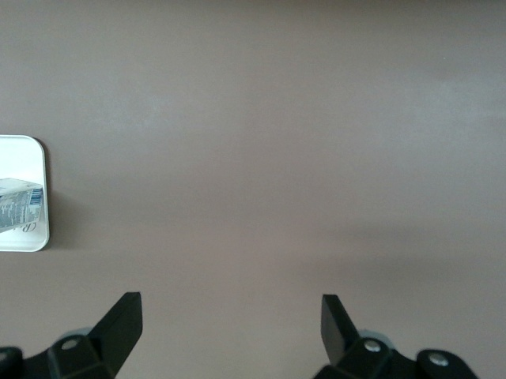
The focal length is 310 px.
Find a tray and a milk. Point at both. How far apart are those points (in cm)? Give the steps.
Tray: at (20, 229), depth: about 58.1 cm
Milk: at (16, 202), depth: about 52.1 cm
Difference across the image: about 6.8 cm
Depth difference = 58.1 - 52.1 = 6.0 cm
Total distance = sqrt(difference across the image^2 + depth difference^2) = sqrt(6.8^2 + 6.0^2) = 9.1 cm
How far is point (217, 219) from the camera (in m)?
0.582
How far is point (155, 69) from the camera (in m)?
0.548
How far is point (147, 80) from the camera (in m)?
0.551
